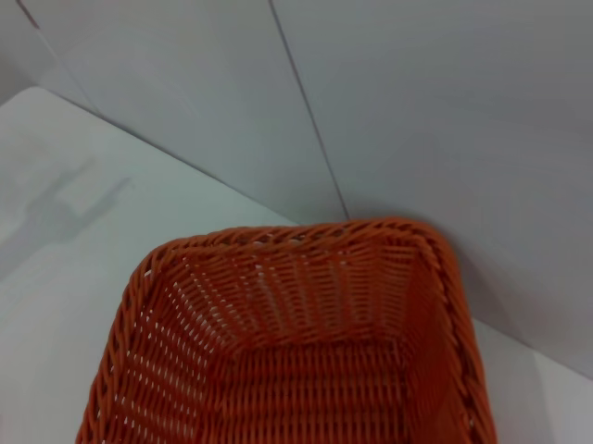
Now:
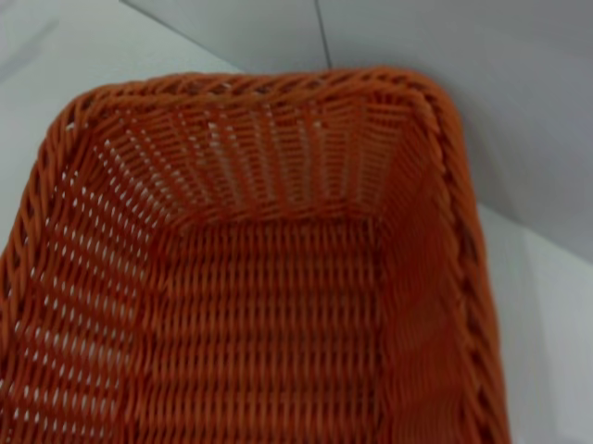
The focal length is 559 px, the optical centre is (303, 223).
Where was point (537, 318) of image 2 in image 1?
[549, 435]
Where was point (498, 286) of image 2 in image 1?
[512, 404]
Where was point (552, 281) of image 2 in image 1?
[561, 399]
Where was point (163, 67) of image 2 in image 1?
[213, 213]
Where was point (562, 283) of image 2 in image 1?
[570, 401]
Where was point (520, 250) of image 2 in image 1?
[529, 370]
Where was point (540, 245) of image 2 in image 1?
[548, 365]
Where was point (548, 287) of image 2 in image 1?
[557, 405]
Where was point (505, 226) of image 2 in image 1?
[515, 347]
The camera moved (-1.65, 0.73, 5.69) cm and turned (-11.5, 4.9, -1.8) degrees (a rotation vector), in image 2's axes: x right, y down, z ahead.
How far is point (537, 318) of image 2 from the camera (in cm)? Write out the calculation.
Same point in image 1: (549, 435)
Lens distortion: small
Corrected for the turn = (549, 435) rotated by (11.5, -4.9, 1.8) degrees = (478, 316)
Shift in x = 478 - 537 = -59 px
Pixels from centre = 478 - 303 = 175 px
Depth = (focal length * move right - pixels from centre * move ahead) / shift = (559 * (-1.65) - 175 * 5.69) / (-59) = (-922.35 - 995.75) / (-59) = -1918.1 / (-59) = 32.5 cm
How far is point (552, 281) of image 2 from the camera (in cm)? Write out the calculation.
Same point in image 1: (561, 399)
Lens distortion: small
Corrected for the turn = (561, 399) rotated by (11.5, -4.9, 1.8) degrees = (492, 284)
Shift in x = 492 - 552 = -60 px
Pixels from centre = 492 - 303 = 189 px
Depth = (focal length * move right - pixels from centre * move ahead) / shift = (559 * (-1.65) - 189 * 5.69) / (-60) = (-922.35 - 1075.41) / (-60) = -1997.76 / (-60) = 33.3 cm
